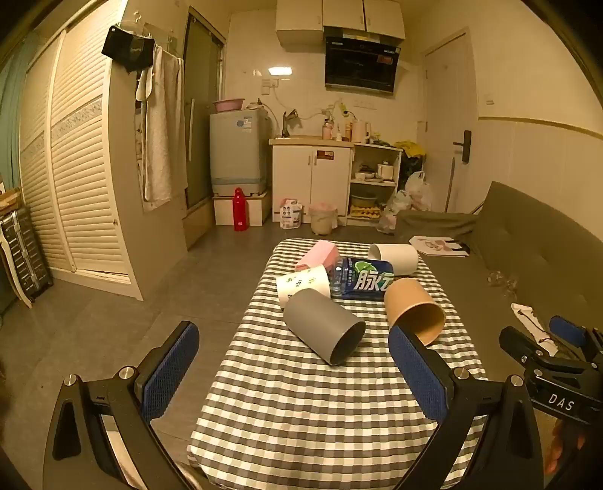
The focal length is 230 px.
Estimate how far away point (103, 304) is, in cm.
102.7
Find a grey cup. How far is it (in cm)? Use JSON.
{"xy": [331, 330], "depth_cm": 26.1}
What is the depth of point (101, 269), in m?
1.097
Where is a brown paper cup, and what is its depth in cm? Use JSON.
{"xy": [421, 317], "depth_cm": 32.8}
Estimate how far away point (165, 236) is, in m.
1.326
